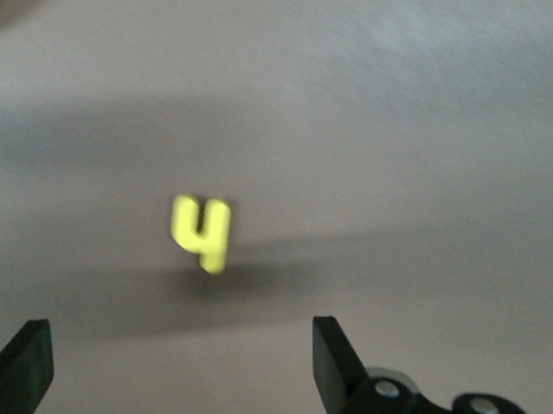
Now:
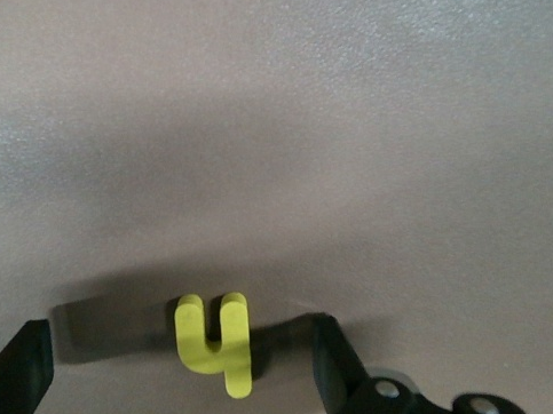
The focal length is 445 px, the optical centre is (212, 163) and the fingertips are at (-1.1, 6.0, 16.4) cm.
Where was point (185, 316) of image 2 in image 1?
[182, 205]
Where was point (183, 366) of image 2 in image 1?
[174, 244]
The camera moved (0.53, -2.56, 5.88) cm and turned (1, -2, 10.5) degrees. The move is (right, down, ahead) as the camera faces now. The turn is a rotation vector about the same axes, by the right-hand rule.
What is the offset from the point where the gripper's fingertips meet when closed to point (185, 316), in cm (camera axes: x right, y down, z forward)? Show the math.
Same point in image 1: (182, 205)
Lens distortion: small
Corrected for the turn = (182, 205) rotated by (-1, 2, -10.5) degrees = (206, 216)
Disparity in y = 216 − 316 = -100 px
Pixels from centre = 216 − 163 = 53 px
Depth = (focal length × move down − pixels from centre × move ahead) / disparity = (445 × (-2.56) − 53 × 5.88) / (-100) = (-1139.2 − 311.64) / (-100) = -1450.84 / (-100) = 14.5 cm
Right of the camera = (x − centre x) × depth / focal length = (185 − 212) × 14.5 / 445 = -0.9 cm
Down from the camera = (y − centre y) × depth / focal length = (316 − 163) × 14.5 / 445 = 5.0 cm
Offset = (right, down, depth) − fingertips = (-0.9, 5.0, 14.5) − (-1.1, 6.0, 16.4) = (0.2, -1.0, -1.9) cm
Between the fingers? maybe
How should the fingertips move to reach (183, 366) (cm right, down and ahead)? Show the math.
Same point in image 1: (174, 244)
Lens distortion: small
Corrected for the turn = (174, 244) rotated by (-1, 2, -10.5) degrees = (206, 256)
Disparity in y = 256 − 366 = -110 px
Pixels from centre = 256 − 163 = 93 px
Depth = (focal length × move down − pixels from centre × move ahead) / disparity = (445 × (-2.56) − 93 × 5.88) / (-110) = (-1139.2 − 546.84) / (-110) = -1686.04 / (-110) = 15.3 cm
Right of the camera = (x − centre x) × depth / focal length = (183 − 212) × 15.3 / 445 = -1.0 cm
Down from the camera = (y − centre y) × depth / focal length = (366 − 163) × 15.3 / 445 = 7.0 cm
Offset = (right, down, depth) − fingertips = (-1.0, 7.0, 15.3) − (-1.1, 6.0, 16.4) = (0.1, 1.0, -1.1) cm
Between the fingers? maybe
